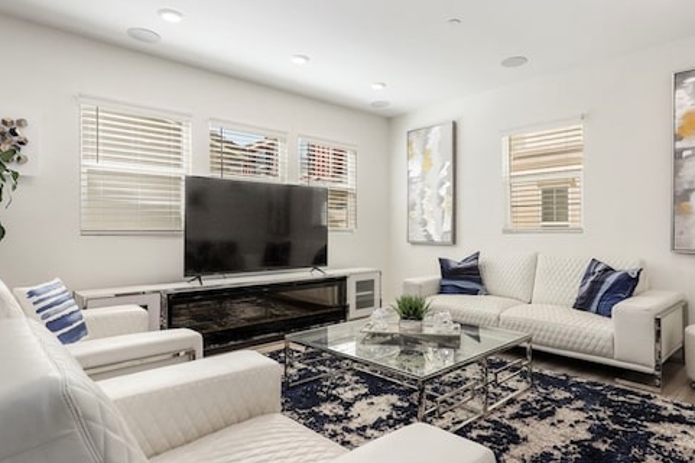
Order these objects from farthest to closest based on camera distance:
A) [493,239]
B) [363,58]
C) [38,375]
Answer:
[493,239] → [363,58] → [38,375]

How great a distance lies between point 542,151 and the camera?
417cm

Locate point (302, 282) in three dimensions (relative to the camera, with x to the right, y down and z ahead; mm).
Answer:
(-437, 517, 4362)

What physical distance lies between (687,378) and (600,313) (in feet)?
2.26

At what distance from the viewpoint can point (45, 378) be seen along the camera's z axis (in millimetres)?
632

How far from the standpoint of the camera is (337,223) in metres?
5.29

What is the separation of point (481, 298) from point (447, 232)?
4.00 ft

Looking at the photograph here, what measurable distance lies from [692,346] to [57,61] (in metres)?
5.08

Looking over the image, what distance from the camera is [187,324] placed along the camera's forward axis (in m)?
3.71

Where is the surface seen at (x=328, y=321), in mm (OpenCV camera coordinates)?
(-187, 974, 4642)

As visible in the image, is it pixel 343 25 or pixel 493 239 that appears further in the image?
pixel 493 239

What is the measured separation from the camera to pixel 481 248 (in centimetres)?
467

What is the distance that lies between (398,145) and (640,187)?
9.76 feet

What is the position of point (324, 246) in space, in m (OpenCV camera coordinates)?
(-0.24, 0.17, 4.81)

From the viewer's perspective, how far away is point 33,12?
10.6 feet

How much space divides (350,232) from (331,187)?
2.01 ft

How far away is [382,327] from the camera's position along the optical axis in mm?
2747

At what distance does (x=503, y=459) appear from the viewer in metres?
1.91

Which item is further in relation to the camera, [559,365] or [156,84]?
[156,84]

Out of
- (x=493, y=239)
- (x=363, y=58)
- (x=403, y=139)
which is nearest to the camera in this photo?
(x=363, y=58)

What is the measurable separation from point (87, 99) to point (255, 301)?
85.4 inches

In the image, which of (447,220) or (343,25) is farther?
(447,220)

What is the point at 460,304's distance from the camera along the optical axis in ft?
12.3
